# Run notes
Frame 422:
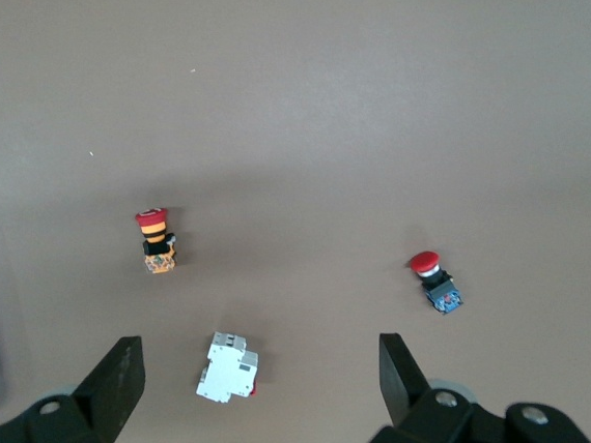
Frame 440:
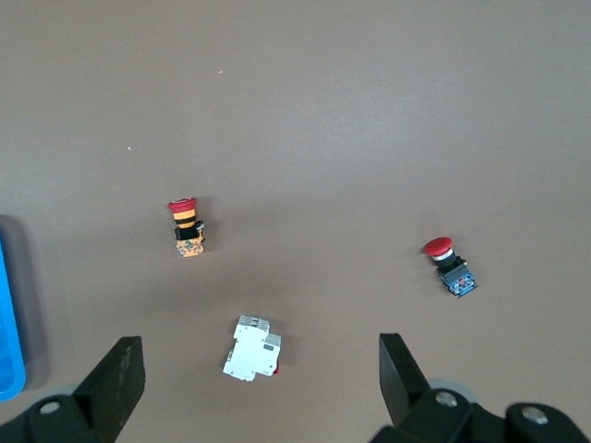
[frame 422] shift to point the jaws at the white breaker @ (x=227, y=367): left by 6.3 cm / down by 20.2 cm
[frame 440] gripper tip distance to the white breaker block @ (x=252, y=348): 41.4 cm
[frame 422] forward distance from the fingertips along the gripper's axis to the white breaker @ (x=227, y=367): 33.1 cm
